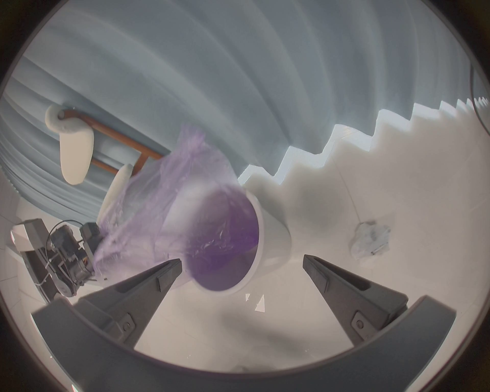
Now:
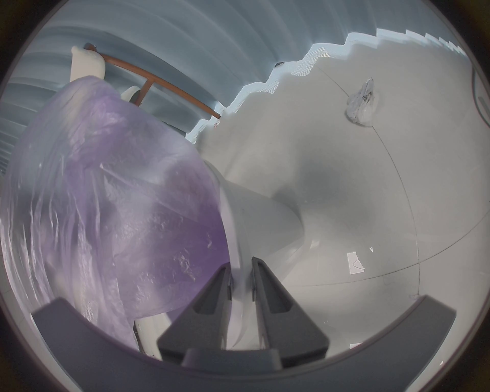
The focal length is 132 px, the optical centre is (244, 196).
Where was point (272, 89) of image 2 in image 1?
[279, 180]
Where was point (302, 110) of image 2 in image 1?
[307, 228]
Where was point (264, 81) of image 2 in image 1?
[272, 170]
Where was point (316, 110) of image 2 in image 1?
[321, 234]
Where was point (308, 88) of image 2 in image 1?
[318, 197]
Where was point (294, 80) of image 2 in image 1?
[305, 176]
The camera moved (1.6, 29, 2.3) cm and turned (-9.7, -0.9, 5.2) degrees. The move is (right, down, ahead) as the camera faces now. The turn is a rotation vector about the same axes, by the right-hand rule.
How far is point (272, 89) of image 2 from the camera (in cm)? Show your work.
In image 1: (279, 180)
Lens distortion: too large to triangulate
Depth by eye ≈ 45.4 cm
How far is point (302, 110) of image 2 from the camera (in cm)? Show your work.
In image 1: (307, 228)
Lens distortion: too large to triangulate
Depth by eye ≈ 36.0 cm
